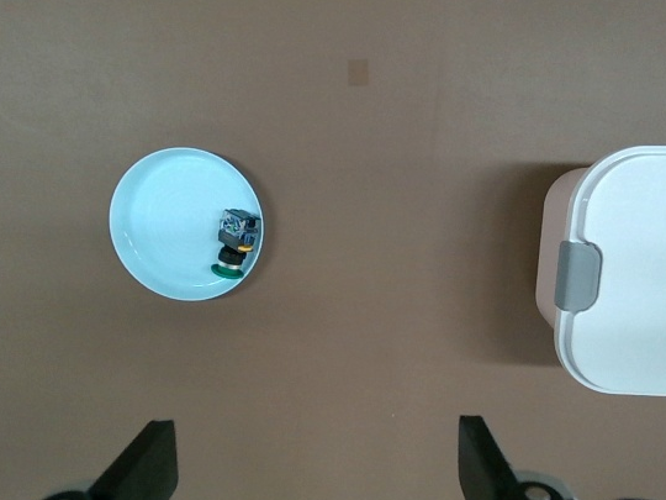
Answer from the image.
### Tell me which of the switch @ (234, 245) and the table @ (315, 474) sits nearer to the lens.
the switch

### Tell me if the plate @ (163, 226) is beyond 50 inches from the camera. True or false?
false

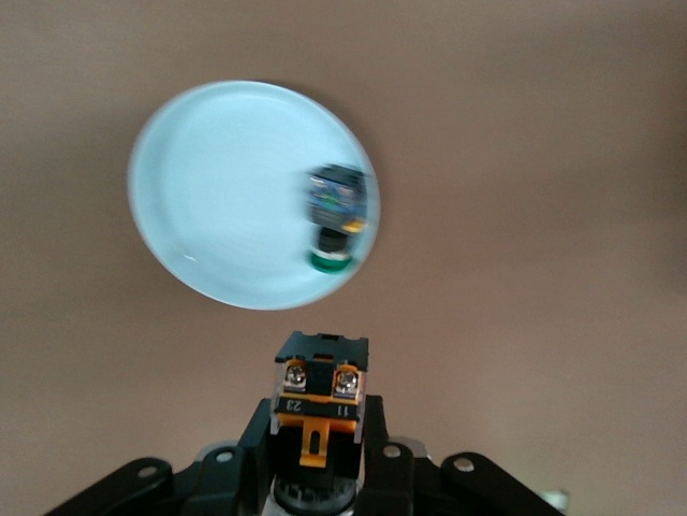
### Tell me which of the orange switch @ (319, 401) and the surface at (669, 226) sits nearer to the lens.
the orange switch @ (319, 401)

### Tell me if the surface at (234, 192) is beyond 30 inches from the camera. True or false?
false

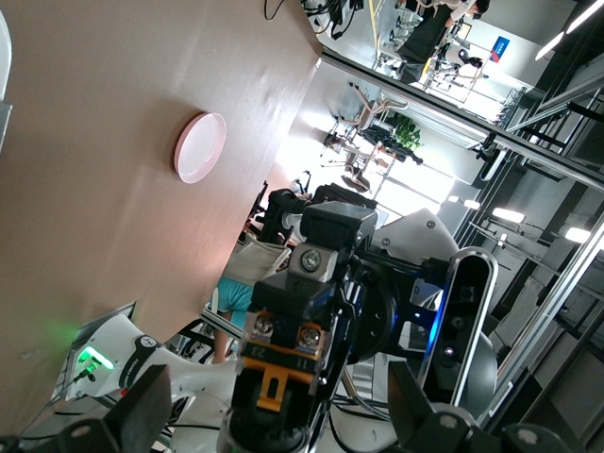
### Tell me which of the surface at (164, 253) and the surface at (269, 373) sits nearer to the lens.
the surface at (269, 373)

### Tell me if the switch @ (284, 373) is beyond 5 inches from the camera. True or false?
true

